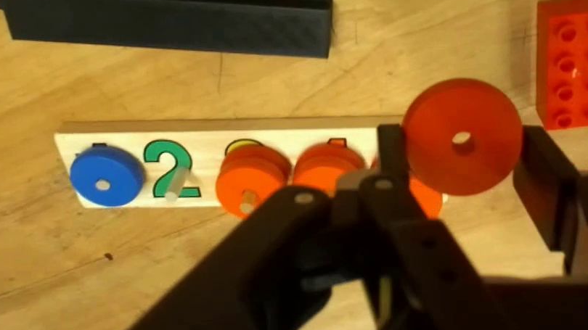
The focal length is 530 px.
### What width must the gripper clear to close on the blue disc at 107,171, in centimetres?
About 3.6 cm.

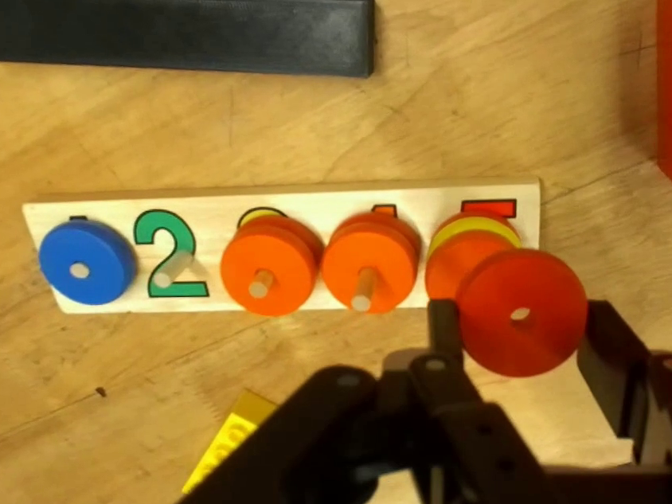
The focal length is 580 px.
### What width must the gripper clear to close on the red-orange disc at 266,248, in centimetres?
About 3.5 cm.

